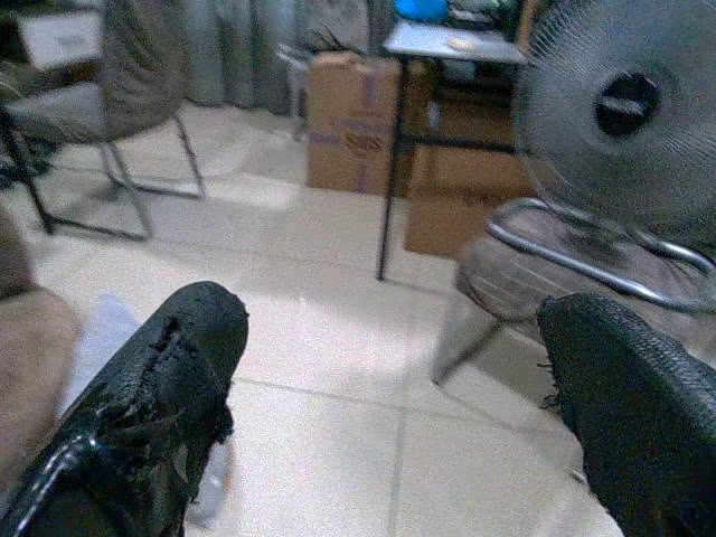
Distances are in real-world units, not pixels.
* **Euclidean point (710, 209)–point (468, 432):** 25 inches
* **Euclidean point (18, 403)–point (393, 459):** 26 inches
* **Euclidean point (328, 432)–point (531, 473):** 17 inches
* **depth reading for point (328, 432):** 39 inches
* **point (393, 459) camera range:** 37 inches
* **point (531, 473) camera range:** 37 inches
